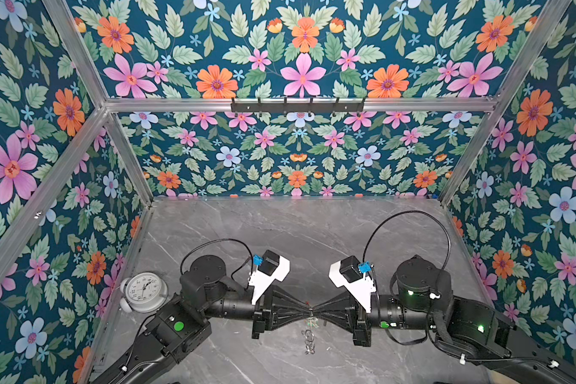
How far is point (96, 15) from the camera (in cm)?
77.8
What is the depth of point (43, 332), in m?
0.744
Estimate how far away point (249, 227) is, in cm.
114.3
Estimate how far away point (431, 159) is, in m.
1.136
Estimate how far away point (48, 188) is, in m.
0.713
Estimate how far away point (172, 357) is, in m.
0.492
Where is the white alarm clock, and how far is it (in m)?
(143, 292), 0.928 m
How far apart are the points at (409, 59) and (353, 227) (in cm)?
55.3
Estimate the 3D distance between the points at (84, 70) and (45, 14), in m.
0.140
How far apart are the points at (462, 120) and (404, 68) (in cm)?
29.3
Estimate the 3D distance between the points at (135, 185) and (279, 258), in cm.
88.5
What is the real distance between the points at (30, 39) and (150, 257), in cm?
64.9
